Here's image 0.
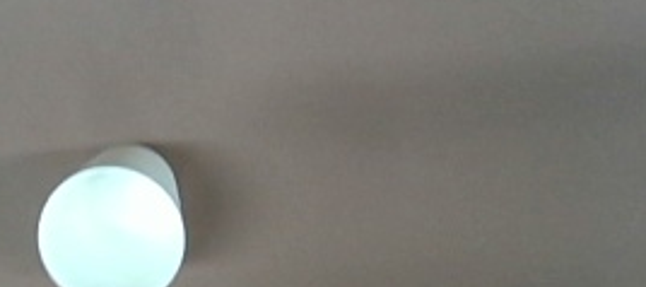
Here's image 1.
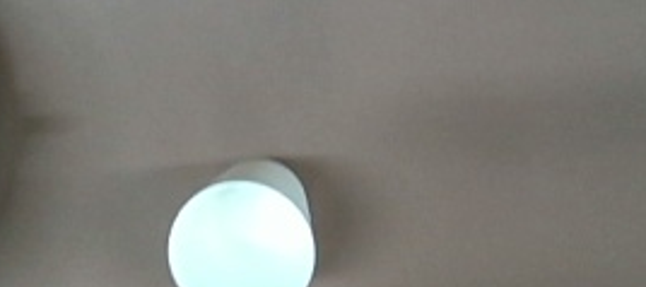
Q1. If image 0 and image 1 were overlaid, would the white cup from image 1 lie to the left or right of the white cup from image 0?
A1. right

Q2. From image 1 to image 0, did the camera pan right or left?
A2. right

